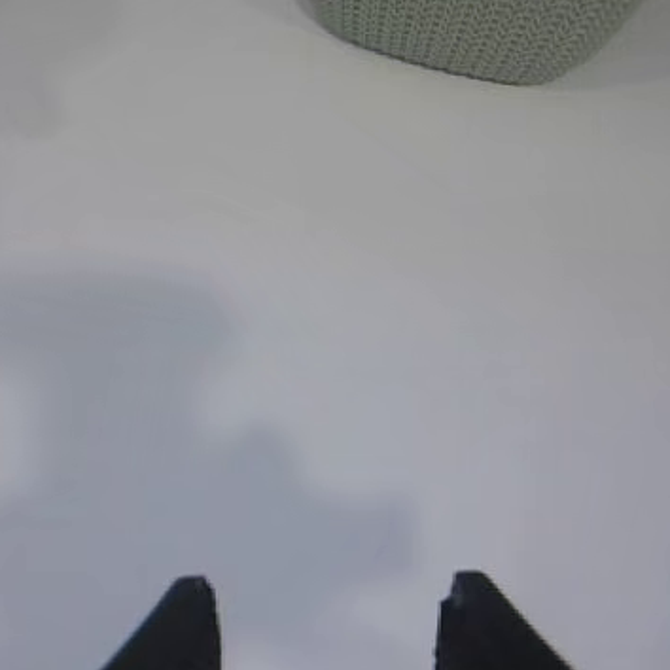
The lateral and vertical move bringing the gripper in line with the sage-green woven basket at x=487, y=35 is 6.8 centimeters right and 5.5 centimeters up.
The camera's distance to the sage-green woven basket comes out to 35.6 centimeters.
